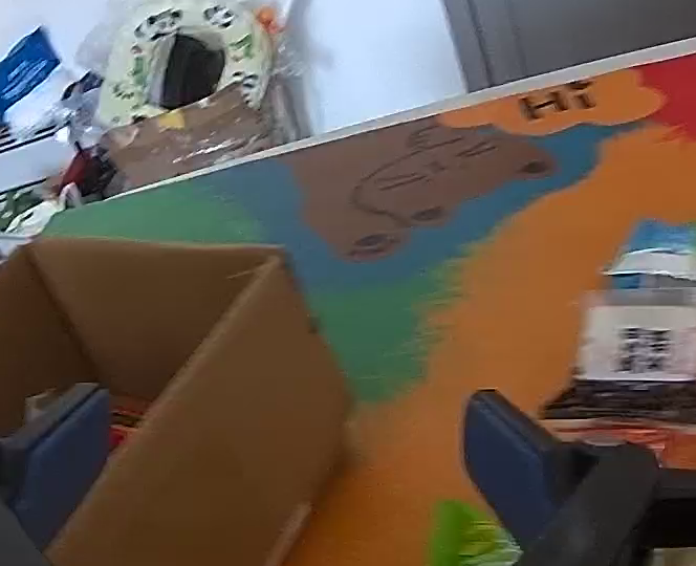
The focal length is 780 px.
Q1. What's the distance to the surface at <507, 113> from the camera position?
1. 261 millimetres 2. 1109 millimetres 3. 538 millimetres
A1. 3

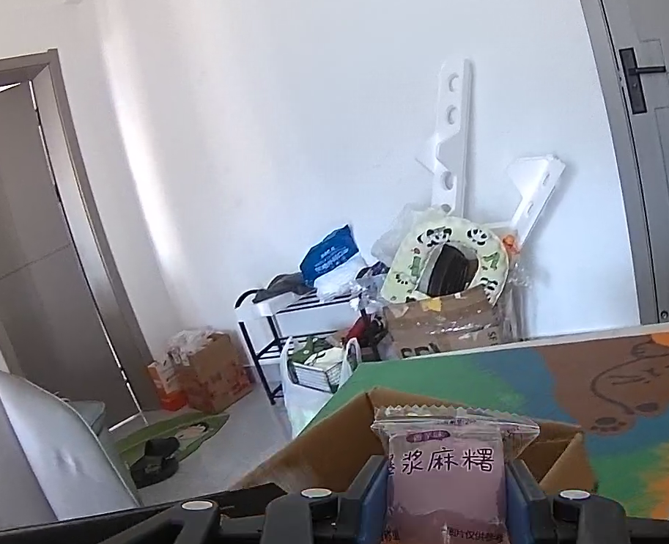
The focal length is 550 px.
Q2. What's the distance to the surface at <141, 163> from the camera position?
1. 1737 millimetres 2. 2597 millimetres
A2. 2

